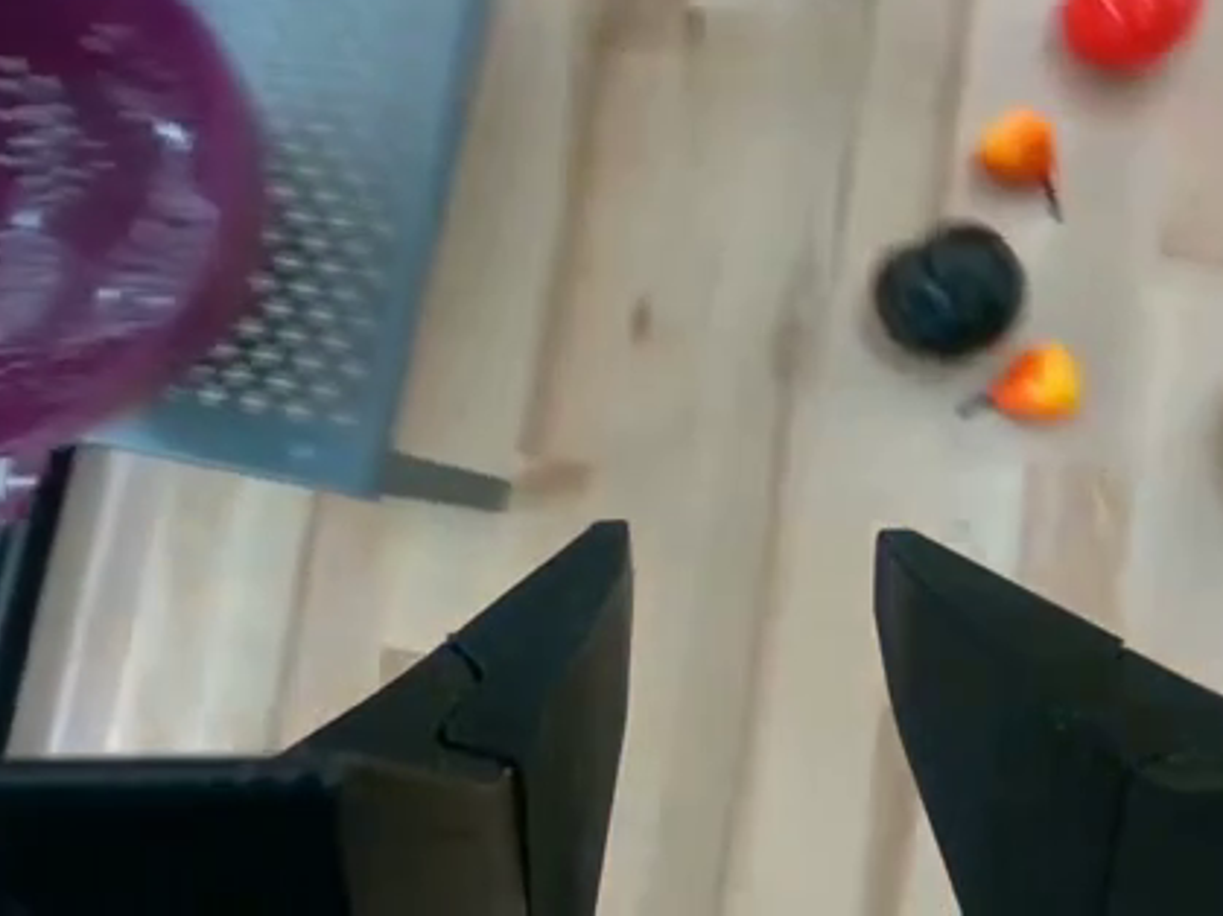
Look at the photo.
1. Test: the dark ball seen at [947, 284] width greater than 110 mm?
no
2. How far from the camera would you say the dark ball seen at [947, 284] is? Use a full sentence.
The dark ball seen at [947, 284] has a depth from the camera of 353 mm.
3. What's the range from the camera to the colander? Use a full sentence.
From where the picture was taken, the colander is about 296 mm away.
